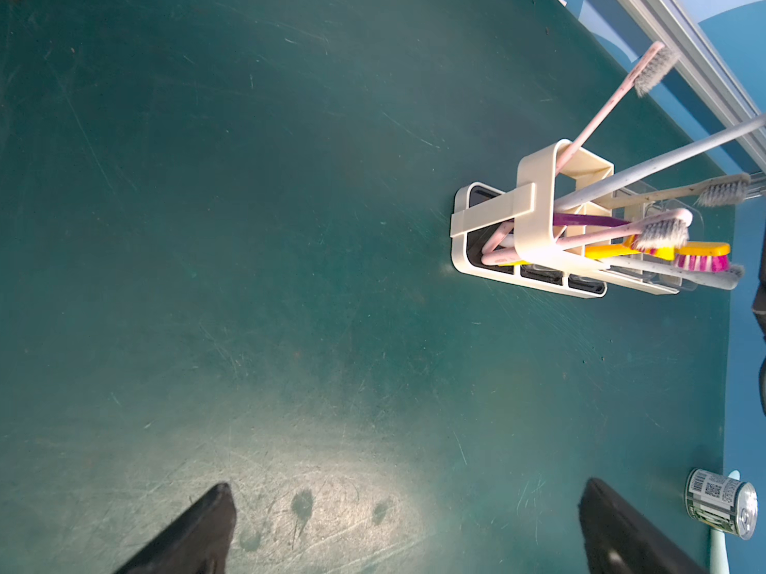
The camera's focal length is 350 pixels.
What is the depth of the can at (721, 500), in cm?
48.5
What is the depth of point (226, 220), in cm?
23.7
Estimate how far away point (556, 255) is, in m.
0.251
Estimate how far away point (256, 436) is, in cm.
24.3
